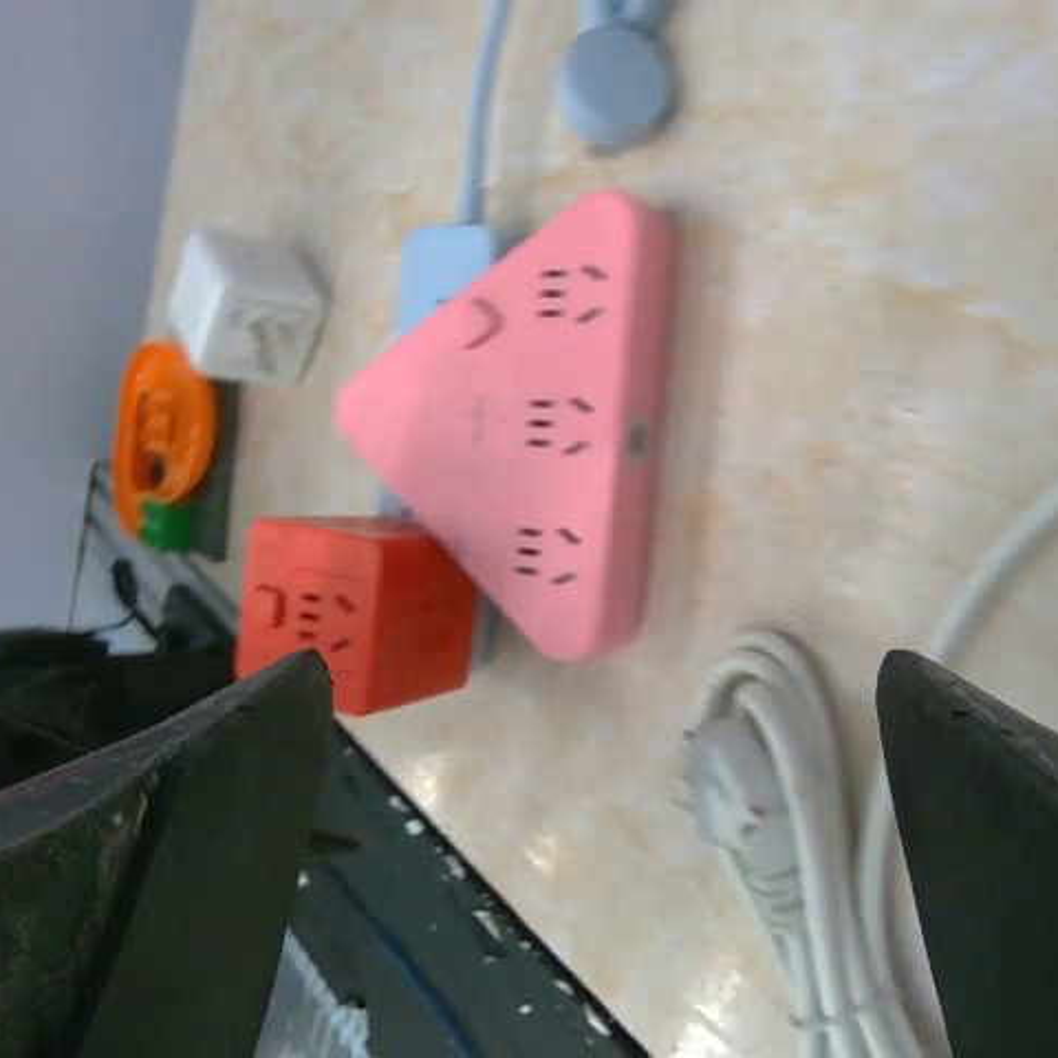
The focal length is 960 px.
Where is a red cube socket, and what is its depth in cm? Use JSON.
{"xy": [360, 594], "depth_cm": 30.8}
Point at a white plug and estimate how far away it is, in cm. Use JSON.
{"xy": [250, 307], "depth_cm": 46.2}
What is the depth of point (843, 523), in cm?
27.3
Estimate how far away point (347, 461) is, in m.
0.47
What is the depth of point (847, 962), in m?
0.24
